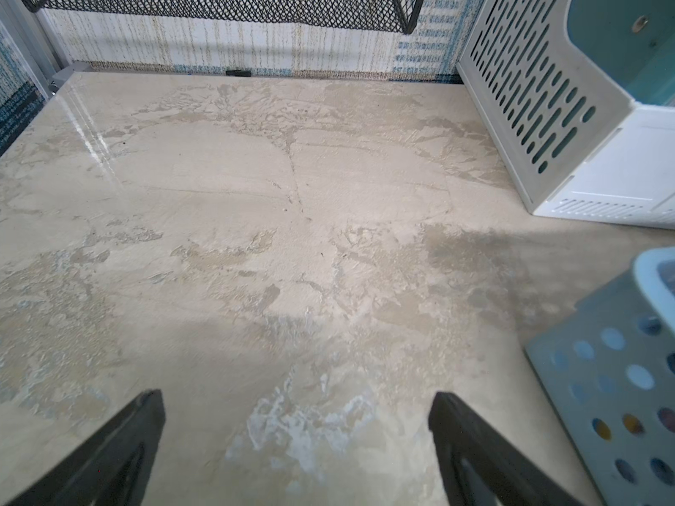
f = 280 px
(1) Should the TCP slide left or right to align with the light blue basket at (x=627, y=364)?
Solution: Right.
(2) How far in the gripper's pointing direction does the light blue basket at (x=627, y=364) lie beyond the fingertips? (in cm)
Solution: 1.8cm.
